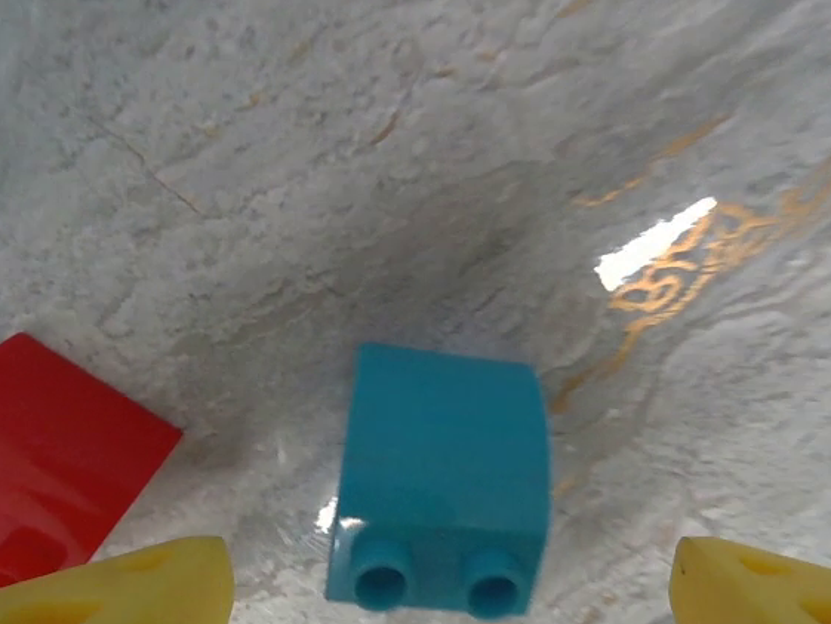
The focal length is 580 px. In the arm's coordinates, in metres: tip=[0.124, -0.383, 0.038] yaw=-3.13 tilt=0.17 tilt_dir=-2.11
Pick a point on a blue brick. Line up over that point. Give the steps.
Blue brick: at (443, 476)
Spot straight below the gripper: (450, 569)
Offset right in the image: about -0.001 m
Offset up in the image: about 0.018 m
Image right, in the arm's axes = (cos(yaw), sin(yaw)) = (cos(-3.13), sin(-3.13)) = (-1.000, -0.012)
Image up, in the arm's axes = (-sin(yaw), cos(yaw)) = (0.012, -1.000)
Move = offset right * image right + offset up * image up = -0.001 * (-1.000, -0.012) + 0.018 * (0.012, -1.000) = (0.001, -0.018) m
Target = tip + move = (0.124, -0.383) + (0.001, -0.018) = (0.125, -0.401) m
Length of the move = sqrt(0.001^2 + (-0.018)^2) = 0.018 m
Already lined up (within 0.02 m)? 0.018 < 0.02, so yes
